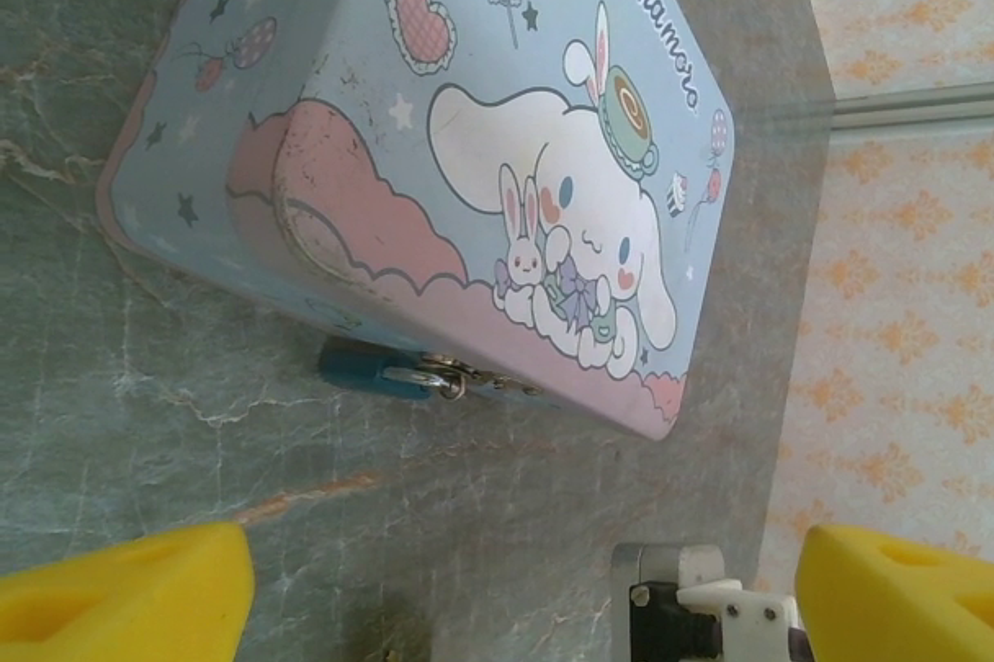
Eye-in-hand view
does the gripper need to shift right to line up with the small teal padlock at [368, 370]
nope
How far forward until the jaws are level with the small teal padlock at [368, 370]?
about 8.7 centimetres
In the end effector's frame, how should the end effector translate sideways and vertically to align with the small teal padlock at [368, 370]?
left by 4.4 centimetres, down by 2.1 centimetres
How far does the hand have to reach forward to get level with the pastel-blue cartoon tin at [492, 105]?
about 7.0 centimetres
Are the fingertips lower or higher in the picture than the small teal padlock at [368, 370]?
lower
